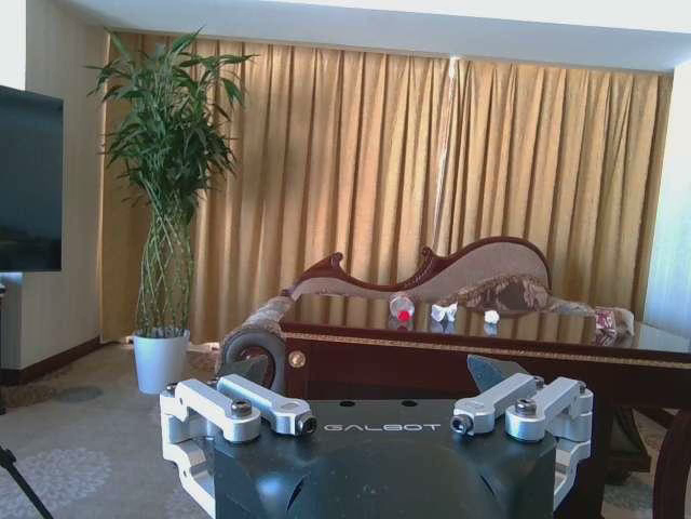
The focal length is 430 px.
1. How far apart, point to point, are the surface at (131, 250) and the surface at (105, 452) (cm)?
174.7 centimetres
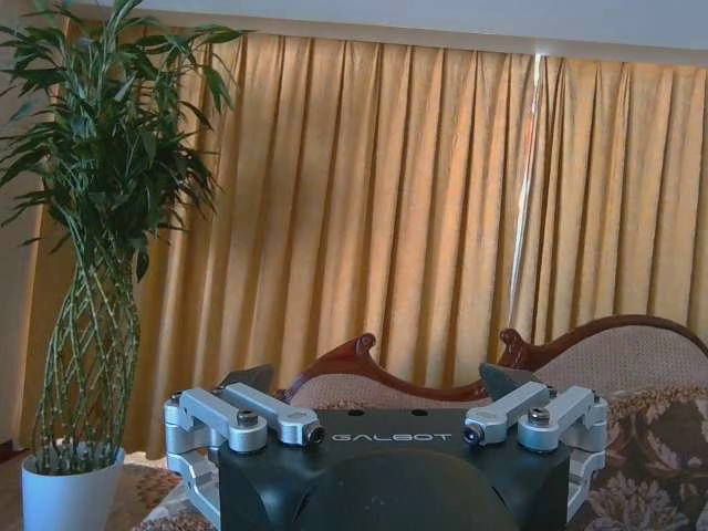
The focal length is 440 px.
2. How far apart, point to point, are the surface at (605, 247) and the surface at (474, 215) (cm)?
70.5 centimetres
